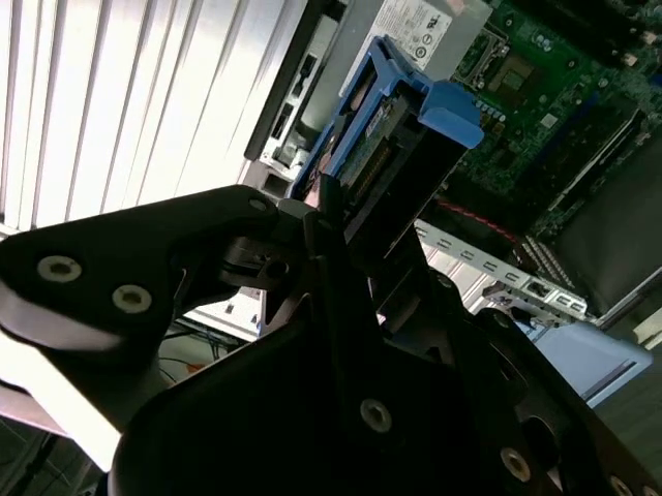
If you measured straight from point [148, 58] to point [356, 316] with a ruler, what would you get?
43 cm
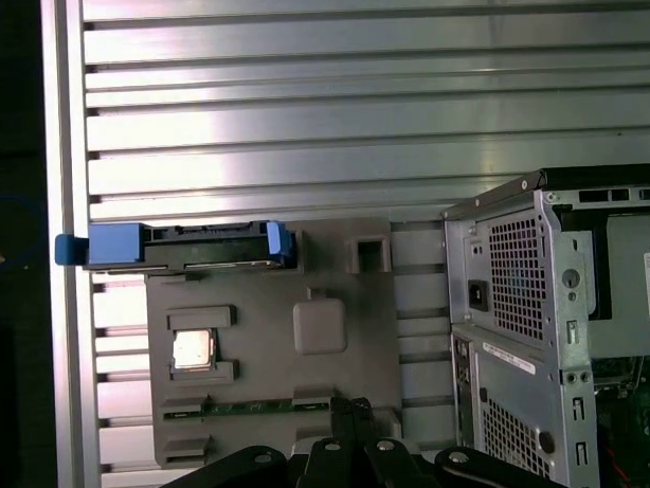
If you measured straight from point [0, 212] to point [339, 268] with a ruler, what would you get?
124 cm
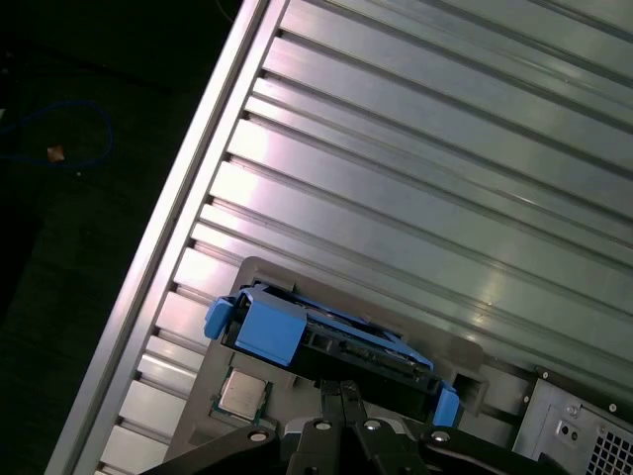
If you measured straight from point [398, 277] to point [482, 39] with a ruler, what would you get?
22 cm
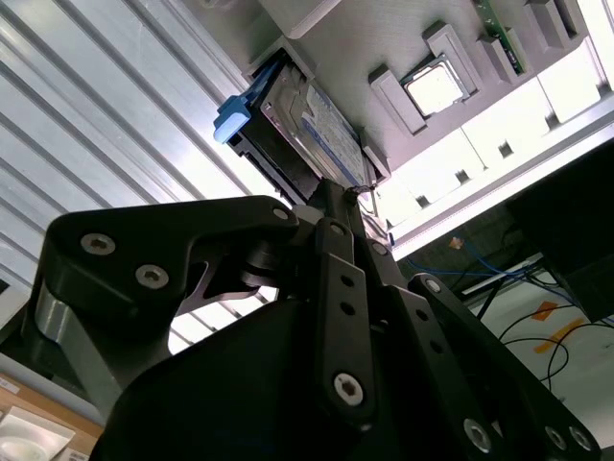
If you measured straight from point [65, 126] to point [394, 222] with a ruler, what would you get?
30 cm
